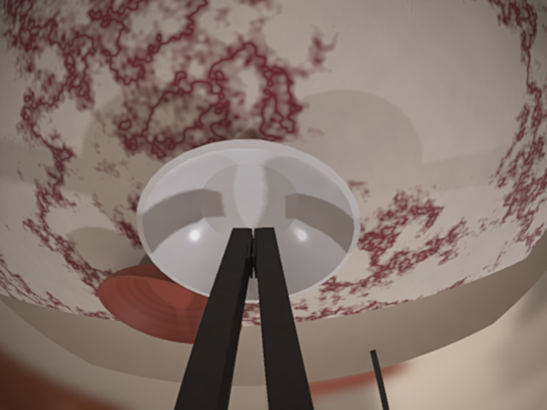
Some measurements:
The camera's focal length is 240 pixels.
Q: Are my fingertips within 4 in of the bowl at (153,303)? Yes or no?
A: no
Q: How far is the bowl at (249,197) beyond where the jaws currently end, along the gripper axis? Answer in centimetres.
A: 1.9 cm
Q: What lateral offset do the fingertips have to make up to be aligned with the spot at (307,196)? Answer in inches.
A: 1.1 in to the right
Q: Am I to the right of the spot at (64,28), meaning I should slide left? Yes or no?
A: yes
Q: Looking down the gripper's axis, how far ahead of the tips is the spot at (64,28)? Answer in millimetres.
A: 18 mm
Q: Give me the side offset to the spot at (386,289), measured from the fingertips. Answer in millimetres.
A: 121 mm to the right
